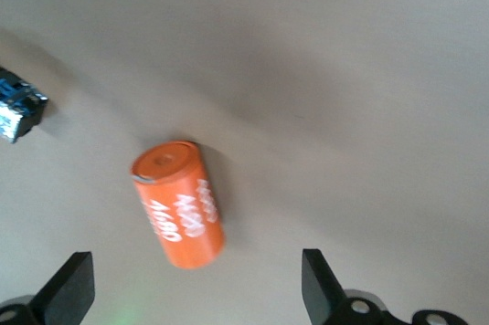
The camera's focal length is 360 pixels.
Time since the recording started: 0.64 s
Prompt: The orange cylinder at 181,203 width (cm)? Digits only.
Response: 4.5

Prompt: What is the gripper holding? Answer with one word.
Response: Nothing

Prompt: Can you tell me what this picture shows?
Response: An orange can with white lettering lies on a plain grey surface, with a shiny blue and dark object at the left edge and two black gripper fingers at the bottom.

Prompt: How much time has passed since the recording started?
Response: 0.64 seconds have passed since the recording started.

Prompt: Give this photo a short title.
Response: Orange can on a grey surface

